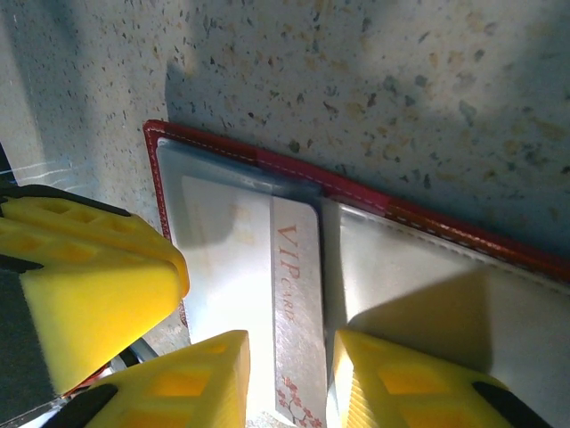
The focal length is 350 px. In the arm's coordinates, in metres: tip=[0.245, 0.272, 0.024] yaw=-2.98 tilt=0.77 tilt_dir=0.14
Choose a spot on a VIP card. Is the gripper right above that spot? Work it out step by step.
VIP card: pixel (296, 295)
Spot straight below the gripper: (311, 330)
Gap right in the picture ≈ -0.005 m
Gap up in the picture ≈ 0.010 m
Picture right, in the arm's axes = (cos(yaw), sin(yaw)) = (cos(-2.98), sin(-2.98)) = (-0.987, -0.161)
Picture up, in the arm's axes = (-sin(yaw), cos(yaw)) = (0.161, -0.987)
Move = gap right · picture right + gap up · picture up = -0.005 · (-0.987, -0.161) + 0.010 · (0.161, -0.987) = (0.007, -0.009) m
Goal = tip + move = (0.245, 0.272) + (0.007, -0.009) = (0.252, 0.263) m
Length of the move = √(0.007² + (-0.009)²) = 0.011 m
Lined up (within 0.02 m)? 0.011 < 0.02, so yes
